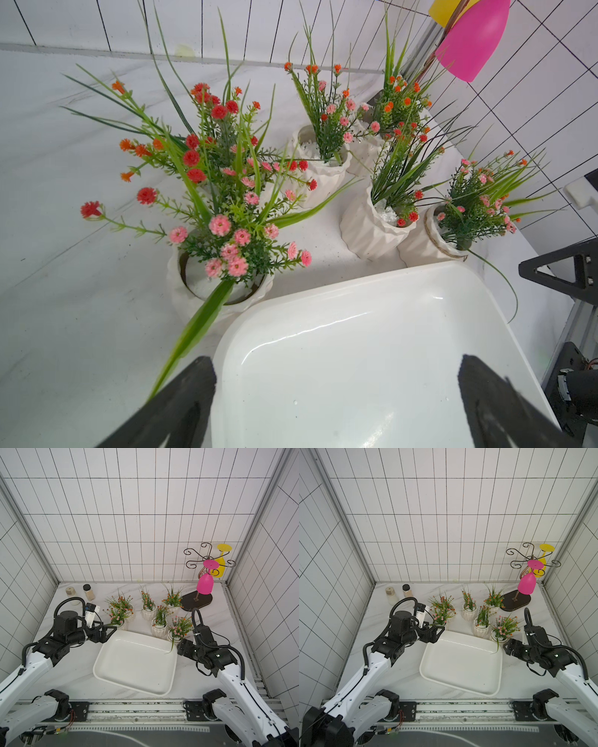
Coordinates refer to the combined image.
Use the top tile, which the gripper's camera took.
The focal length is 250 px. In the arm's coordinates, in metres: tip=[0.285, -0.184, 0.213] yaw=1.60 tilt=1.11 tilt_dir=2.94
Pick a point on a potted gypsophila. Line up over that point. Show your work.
Potted gypsophila: at (372, 236)
Where the gripper would land: (246, 391)
Offset right in the picture ≈ 0.124 m
Offset up in the picture ≈ 0.162 m
Picture right, in the arm's axes = (cos(yaw), sin(yaw)) = (cos(1.60), sin(1.60)) = (-0.029, 1.000)
Picture up, in the arm's axes = (-sin(yaw), cos(yaw)) = (-1.000, -0.029)
Move = offset right · picture right + offset up · picture up = 0.124 · (-0.029, 1.000) + 0.162 · (-1.000, -0.029) = (-0.166, 0.119) m
New position = tip + move = (0.285, -0.184) + (-0.166, 0.119) = (0.119, -0.065) m
Distance to move = √((-0.166)² + 0.119²) = 0.204 m
Lined up before the move (within 0.02 m)? 0.204 ≥ 0.02, so no
